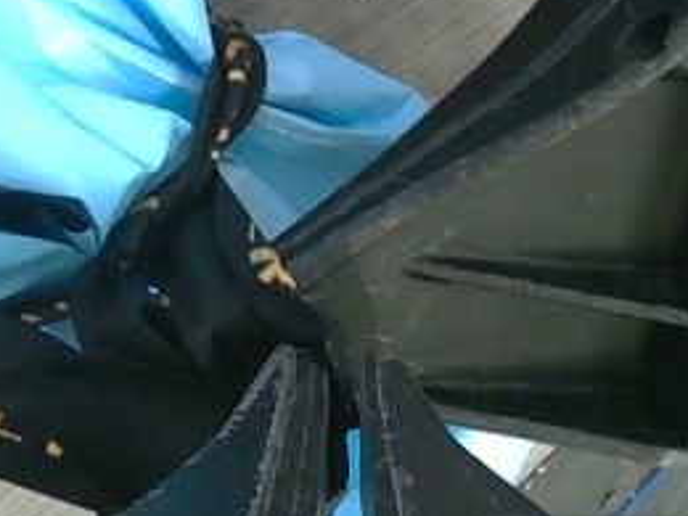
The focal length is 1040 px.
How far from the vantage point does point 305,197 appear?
0.624ft

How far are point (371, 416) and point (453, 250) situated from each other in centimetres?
4.6

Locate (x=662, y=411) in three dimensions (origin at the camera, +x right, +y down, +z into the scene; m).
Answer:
(0.051, 0.025, 0.166)

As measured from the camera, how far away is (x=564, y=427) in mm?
162

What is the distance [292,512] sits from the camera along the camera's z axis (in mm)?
92

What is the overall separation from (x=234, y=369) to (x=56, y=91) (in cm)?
5.4

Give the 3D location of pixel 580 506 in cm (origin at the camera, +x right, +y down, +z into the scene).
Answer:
(9.0, 9.4, 39.2)

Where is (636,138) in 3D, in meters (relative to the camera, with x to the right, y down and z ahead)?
(0.042, -0.017, 0.147)

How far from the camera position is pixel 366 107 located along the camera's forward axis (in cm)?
21.1

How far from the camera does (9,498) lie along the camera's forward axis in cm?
23.2

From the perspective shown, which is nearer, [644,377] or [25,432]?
[25,432]

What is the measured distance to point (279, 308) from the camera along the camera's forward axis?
0.151m

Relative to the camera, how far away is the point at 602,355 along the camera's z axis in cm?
16.6

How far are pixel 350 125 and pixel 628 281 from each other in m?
0.072

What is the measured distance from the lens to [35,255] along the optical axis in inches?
6.60

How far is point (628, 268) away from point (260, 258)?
0.185 ft

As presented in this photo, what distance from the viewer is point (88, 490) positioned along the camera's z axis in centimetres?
15.0

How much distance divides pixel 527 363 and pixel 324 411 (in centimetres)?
4.0

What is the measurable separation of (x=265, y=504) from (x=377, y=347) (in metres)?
0.071
